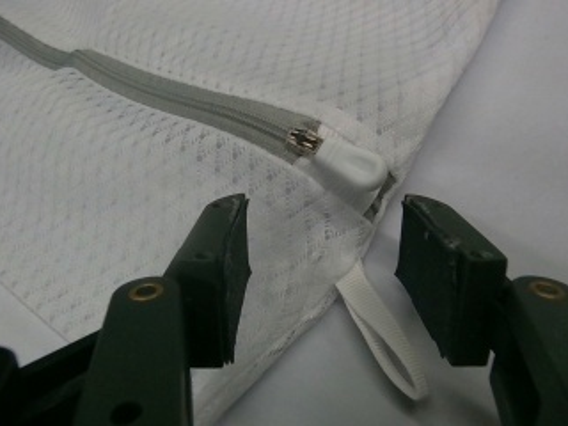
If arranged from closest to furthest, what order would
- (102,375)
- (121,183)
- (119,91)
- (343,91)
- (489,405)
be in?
(102,375)
(489,405)
(343,91)
(121,183)
(119,91)

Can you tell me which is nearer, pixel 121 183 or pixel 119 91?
pixel 121 183

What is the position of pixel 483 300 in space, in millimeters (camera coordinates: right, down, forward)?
(36, 16, 68)

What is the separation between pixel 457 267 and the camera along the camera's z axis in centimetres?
6.9

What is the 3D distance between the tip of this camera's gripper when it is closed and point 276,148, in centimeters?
3.2

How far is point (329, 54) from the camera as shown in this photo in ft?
0.48

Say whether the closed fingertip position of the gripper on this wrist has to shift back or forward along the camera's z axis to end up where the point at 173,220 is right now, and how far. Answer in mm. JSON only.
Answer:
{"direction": "forward", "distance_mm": 25}

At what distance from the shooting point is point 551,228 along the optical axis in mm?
105

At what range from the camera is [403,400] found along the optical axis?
0.345ft

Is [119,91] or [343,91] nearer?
[343,91]

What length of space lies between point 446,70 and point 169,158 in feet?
0.34

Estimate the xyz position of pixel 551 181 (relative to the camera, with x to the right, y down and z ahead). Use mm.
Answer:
(80, -9, 111)

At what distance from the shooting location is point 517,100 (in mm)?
128

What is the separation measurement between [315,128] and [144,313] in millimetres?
75

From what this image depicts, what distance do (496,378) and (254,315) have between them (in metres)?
0.06

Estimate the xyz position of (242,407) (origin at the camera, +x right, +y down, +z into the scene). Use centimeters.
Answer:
(-1.1, 5.0, 9.9)

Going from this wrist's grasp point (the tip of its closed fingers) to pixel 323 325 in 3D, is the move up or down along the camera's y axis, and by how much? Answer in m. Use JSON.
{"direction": "down", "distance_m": 0.024}

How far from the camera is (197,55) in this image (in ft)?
0.56

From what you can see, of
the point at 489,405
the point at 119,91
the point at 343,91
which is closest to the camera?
the point at 489,405

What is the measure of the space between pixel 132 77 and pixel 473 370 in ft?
0.57

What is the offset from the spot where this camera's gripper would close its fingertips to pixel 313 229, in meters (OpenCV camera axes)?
(-0.006, -0.002, -0.007)

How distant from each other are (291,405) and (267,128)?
85mm

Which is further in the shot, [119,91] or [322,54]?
[119,91]

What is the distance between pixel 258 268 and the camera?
108mm

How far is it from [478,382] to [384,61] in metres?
0.11

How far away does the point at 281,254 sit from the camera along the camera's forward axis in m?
0.11

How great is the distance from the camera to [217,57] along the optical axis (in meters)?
0.17
